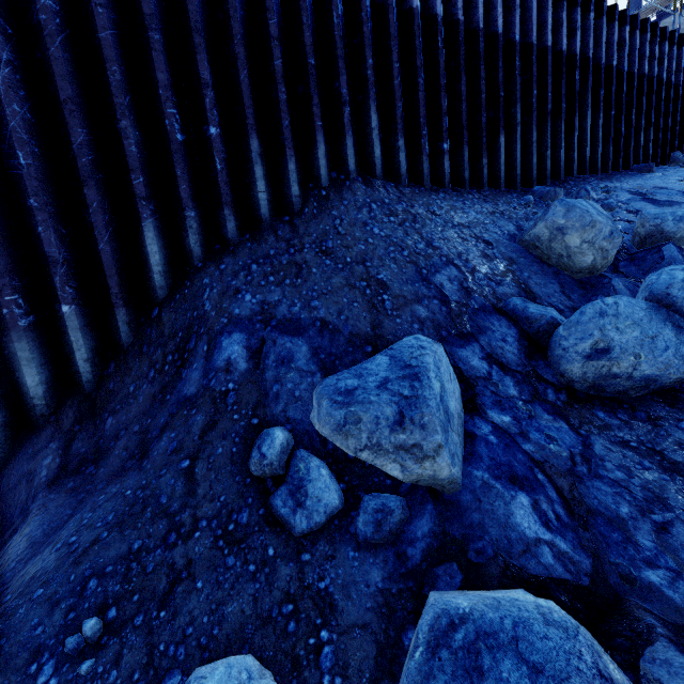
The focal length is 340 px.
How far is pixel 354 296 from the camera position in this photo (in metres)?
4.10

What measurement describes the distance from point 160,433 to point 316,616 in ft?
7.67

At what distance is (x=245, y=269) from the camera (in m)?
4.39

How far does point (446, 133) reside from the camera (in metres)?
6.11

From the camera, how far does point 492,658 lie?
1.03 metres

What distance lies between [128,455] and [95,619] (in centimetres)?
162

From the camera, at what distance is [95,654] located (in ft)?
6.60

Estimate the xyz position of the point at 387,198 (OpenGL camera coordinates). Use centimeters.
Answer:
(71, 224, -532)

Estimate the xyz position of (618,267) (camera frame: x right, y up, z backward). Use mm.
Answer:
(4203, 1130, -5203)

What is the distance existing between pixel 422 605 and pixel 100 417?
3900 millimetres

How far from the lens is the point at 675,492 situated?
8.21 feet

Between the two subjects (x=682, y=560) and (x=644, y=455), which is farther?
(x=644, y=455)

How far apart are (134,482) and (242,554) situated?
1.31 metres

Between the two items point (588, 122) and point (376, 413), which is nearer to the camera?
point (376, 413)

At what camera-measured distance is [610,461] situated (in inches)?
109

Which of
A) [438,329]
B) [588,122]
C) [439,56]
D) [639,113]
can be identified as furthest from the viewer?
[639,113]

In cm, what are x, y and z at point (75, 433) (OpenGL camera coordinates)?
(-304, -104, -390)

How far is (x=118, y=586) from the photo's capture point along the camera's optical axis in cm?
229

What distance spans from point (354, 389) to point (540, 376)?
2234 millimetres

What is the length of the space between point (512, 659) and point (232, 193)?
16.7ft

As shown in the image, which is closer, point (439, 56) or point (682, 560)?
point (682, 560)

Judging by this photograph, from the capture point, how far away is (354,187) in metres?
5.29

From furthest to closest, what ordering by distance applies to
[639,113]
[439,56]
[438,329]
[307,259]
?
[639,113]
[439,56]
[307,259]
[438,329]
